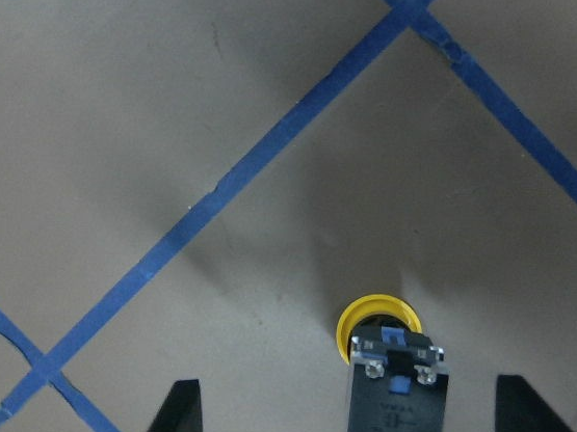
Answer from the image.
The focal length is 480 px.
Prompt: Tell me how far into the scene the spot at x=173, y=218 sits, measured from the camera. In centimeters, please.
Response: 22.2

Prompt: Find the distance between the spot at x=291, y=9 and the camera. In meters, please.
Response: 0.209

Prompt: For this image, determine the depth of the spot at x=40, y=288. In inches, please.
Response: 9.1

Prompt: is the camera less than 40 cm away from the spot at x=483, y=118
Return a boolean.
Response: True

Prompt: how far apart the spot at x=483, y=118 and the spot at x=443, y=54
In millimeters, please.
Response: 33

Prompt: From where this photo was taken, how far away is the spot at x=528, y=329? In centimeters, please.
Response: 21.4

